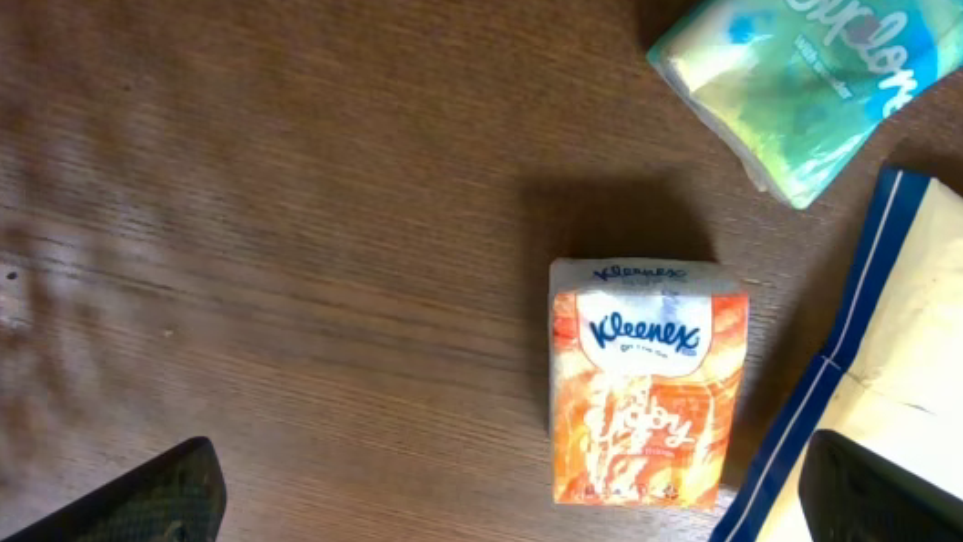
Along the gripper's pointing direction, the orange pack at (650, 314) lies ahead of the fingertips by 6.2 centimetres.
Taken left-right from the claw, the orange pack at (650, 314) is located 3.5 centimetres to the right.
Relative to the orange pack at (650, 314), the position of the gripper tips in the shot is lower.
